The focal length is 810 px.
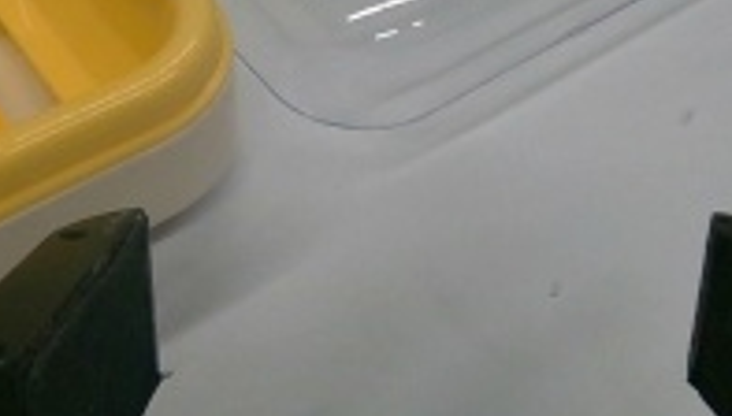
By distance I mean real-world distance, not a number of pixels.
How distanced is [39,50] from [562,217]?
0.343 ft

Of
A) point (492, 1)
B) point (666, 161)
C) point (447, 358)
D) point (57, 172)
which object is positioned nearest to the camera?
point (57, 172)

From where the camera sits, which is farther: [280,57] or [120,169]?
[280,57]

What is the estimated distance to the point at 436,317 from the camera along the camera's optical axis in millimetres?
136

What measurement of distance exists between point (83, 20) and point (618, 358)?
115mm

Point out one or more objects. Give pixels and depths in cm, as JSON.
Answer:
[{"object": "dish", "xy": [113, 124], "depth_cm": 11.2}]

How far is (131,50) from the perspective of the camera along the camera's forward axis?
142 millimetres

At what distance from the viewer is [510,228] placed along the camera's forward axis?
148mm

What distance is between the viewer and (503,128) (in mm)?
162

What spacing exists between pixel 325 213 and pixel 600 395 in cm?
5.6

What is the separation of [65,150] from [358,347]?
5.5 centimetres

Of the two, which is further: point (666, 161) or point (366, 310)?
point (666, 161)

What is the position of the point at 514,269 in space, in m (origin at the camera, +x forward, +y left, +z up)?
(0.143, -0.026, -0.011)

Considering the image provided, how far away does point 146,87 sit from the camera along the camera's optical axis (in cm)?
11.4

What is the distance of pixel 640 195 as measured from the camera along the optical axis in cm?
15.5

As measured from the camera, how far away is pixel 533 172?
0.156 metres

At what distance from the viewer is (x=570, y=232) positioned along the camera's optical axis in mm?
148

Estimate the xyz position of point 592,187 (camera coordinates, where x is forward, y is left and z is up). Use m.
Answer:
(0.155, -0.043, 0.004)
